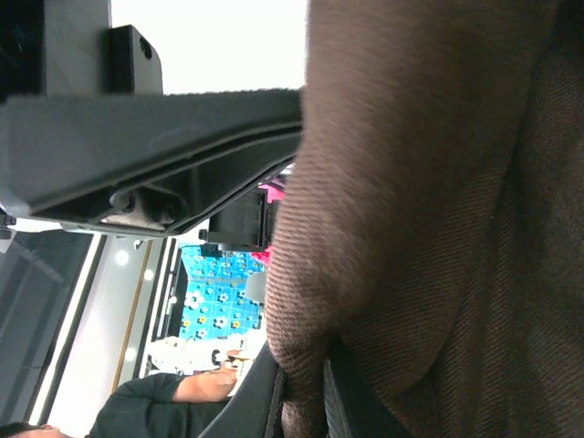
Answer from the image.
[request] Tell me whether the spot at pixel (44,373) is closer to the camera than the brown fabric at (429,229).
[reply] Nope
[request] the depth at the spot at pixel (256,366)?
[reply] Roughly 7.2 centimetres
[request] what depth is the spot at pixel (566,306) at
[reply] Roughly 9.4 centimetres
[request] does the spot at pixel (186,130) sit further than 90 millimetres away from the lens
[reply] Nope
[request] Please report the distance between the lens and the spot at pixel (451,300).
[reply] Roughly 9.9 centimetres
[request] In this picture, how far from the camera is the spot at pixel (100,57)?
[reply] Roughly 11.6 centimetres
